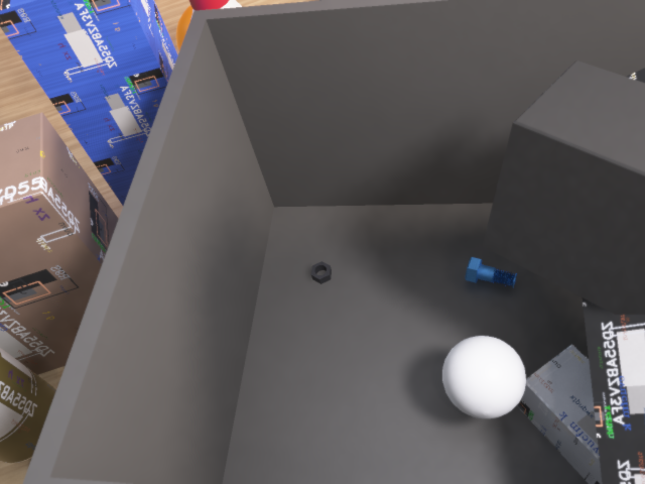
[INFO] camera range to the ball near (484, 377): 304 mm
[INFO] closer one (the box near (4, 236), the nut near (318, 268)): the box
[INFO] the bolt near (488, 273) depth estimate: 394 mm
